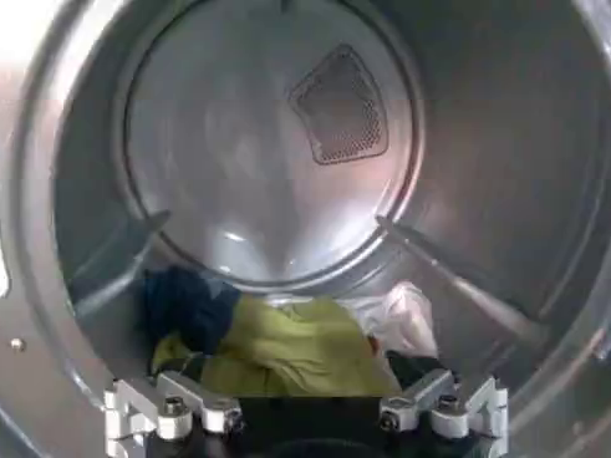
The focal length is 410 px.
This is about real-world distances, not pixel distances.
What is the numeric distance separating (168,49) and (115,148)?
22.0 cm

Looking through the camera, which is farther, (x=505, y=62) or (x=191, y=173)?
(x=191, y=173)

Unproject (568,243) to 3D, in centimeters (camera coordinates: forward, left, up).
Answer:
(52.4, -31.9, -1.8)

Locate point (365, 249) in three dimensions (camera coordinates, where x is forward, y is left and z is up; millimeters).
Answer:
(954, -134, -47)

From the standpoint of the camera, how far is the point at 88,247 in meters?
0.625

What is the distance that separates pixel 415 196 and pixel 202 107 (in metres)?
0.491

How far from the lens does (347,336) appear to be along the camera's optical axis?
0.712 metres

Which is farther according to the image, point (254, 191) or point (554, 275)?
point (254, 191)

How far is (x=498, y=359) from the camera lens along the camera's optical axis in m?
0.542

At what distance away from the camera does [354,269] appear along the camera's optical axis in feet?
3.077

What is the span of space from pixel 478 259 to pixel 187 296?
1.579ft

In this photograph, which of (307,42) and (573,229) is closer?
(573,229)

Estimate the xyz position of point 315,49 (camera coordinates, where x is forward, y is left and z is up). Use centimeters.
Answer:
(83.3, -1.8, 36.2)

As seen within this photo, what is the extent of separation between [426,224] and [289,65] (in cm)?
42.6

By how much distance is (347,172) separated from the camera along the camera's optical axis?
0.923 meters

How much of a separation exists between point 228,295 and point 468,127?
1.722ft

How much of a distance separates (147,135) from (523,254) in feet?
2.341

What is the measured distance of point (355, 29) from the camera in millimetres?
820

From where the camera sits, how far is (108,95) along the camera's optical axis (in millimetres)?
734

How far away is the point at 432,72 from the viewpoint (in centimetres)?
79.4

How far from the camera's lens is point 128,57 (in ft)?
2.435
